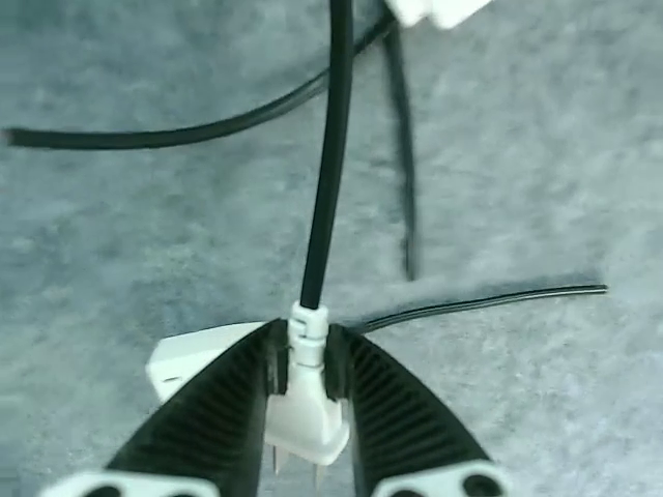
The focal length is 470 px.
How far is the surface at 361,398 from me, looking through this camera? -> 10.2cm
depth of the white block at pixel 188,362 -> 18.2cm
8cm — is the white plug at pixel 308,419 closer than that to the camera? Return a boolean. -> false
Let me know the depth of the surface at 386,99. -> 16.3cm
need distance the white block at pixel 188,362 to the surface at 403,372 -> 10.7cm
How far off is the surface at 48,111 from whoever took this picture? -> 16.5cm
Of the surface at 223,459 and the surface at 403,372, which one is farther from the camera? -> the surface at 403,372
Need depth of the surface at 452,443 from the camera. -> 8.6cm
